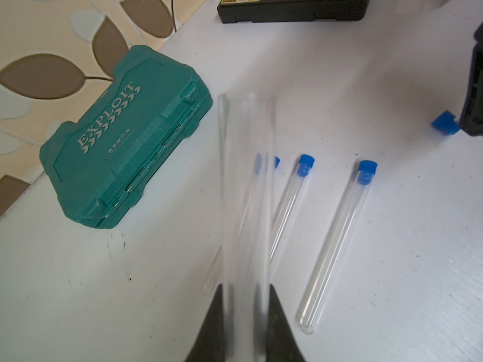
A point one quarter of the way from the test tube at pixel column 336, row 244 toward the blue stopper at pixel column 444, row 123 lies on which side of the test tube, right or left? right
Suppose the image were accidentally flipped horizontally. Would the test tube then show up to the right or left of the blue stopper? right
If a level laser beam moves downward across the image from its top, which of the blue stopper or the test tube does it cross first? the blue stopper
